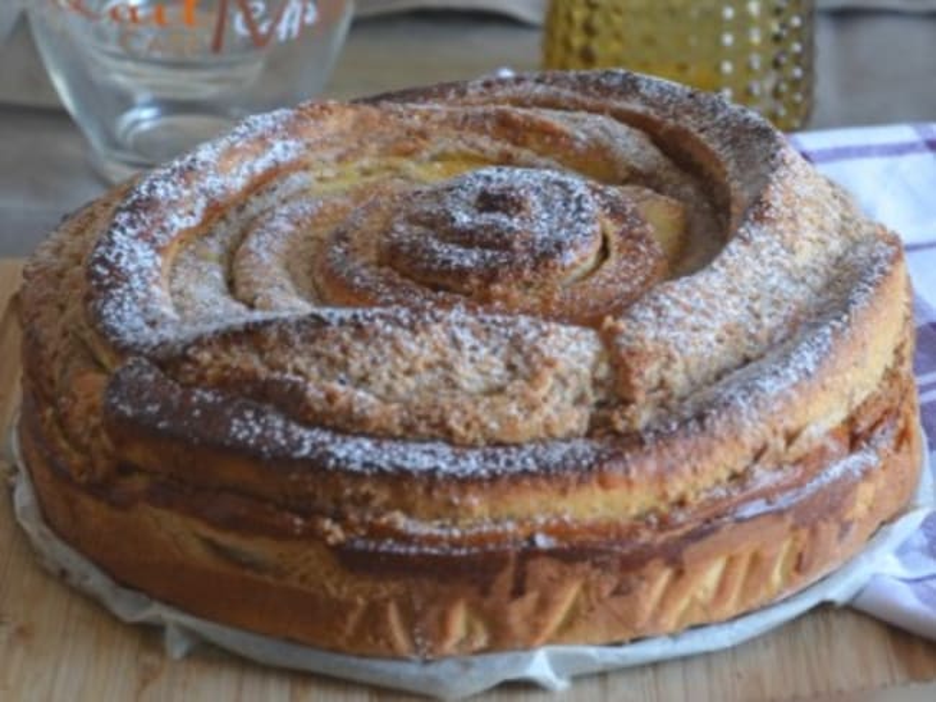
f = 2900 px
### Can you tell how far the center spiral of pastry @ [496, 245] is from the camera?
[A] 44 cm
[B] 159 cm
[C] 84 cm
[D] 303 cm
C

